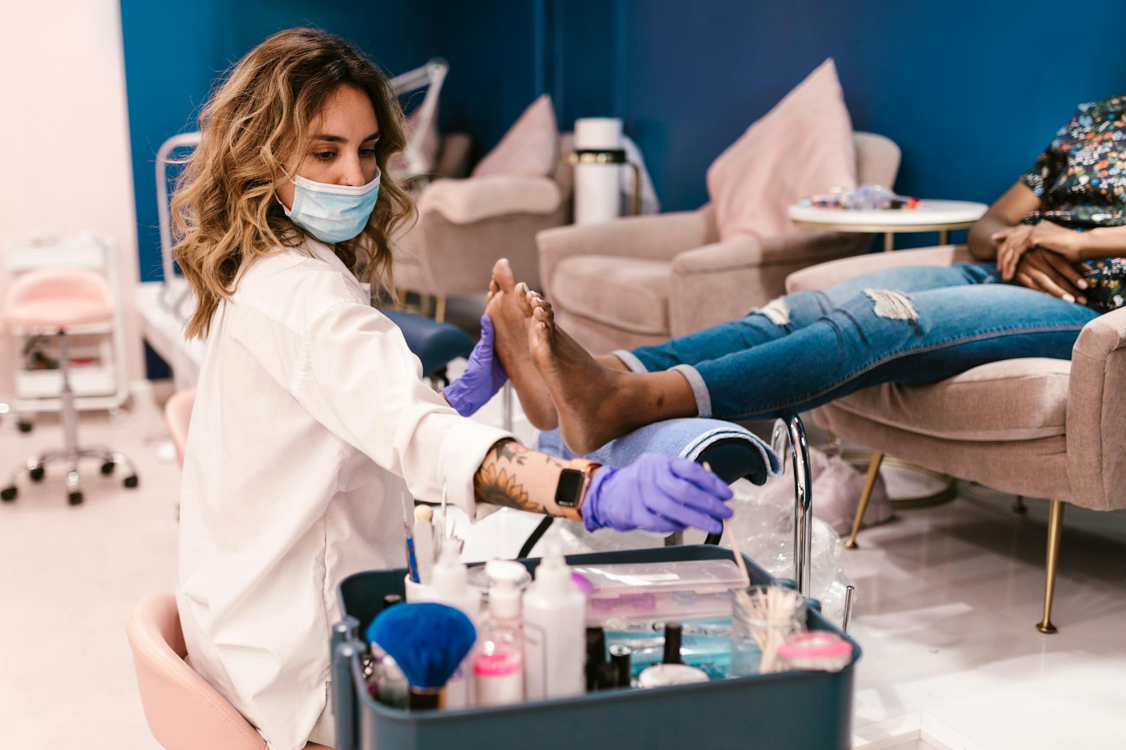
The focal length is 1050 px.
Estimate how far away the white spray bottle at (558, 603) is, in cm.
73.2
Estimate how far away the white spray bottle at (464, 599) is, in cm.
76.3
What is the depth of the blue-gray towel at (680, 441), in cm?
141.2
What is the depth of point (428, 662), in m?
0.694
